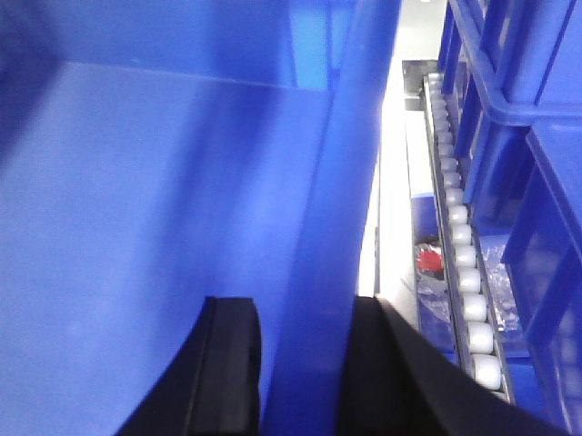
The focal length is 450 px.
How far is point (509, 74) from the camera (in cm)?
41.2
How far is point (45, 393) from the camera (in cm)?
25.6
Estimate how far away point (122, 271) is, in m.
0.286
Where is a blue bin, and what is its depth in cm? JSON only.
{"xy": [542, 256], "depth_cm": 39.2}
